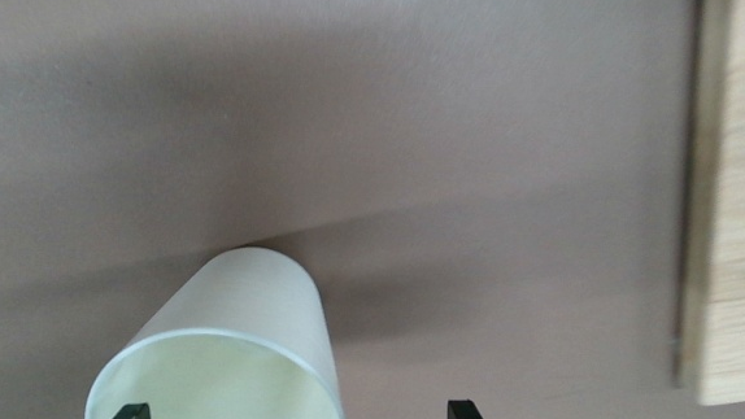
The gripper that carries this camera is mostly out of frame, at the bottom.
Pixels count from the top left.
Q1. How far left or right of the fingertips is the wooden board @ <714, 270>? Reply in plain English.
A1. For the fingers to line up with the wooden board @ <714, 270>, the hand should shift 16.8 centimeters right.

Q2. Which direction along each gripper axis, and how far, to get the fingertips on the cup @ <265, 340>? Reply in plain English.
A2. For the tool tip to get to the cup @ <265, 340>, move it 0.7 centimeters left, 3.3 centimeters up and 2.8 centimeters back.

Q3. How far must the end effector move forward until its tips are level with the wooden board @ <714, 270>? Reply in plain English.
A3. The forward offset of the wooden board @ <714, 270> from the gripper's fingertips along the gripper's axis is 4.4 centimeters.

Q4. In the wrist-mounted camera's picture, how far above or below the tool's aim does the wooden board @ <714, 270> appear? Reply in plain English.
A4. The end-effector-frame vertical offset from the gripper line to the wooden board @ <714, 270> comes out to 3.7 centimeters up.

